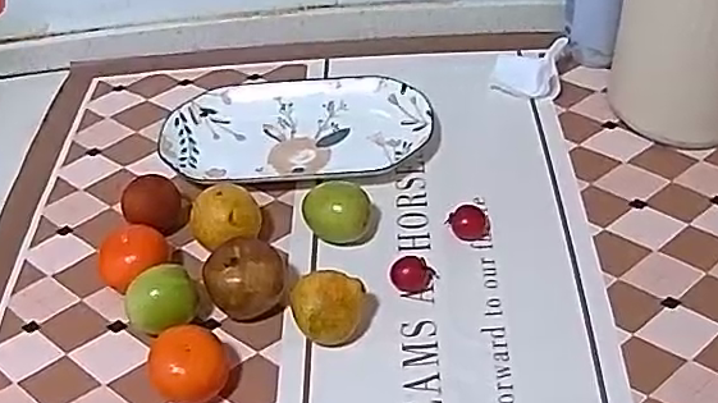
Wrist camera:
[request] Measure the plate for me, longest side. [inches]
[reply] 11.2 inches
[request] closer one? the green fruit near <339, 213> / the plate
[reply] The green fruit
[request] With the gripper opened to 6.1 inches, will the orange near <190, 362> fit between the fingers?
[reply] Yes
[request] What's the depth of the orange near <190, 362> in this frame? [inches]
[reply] 22.7 inches
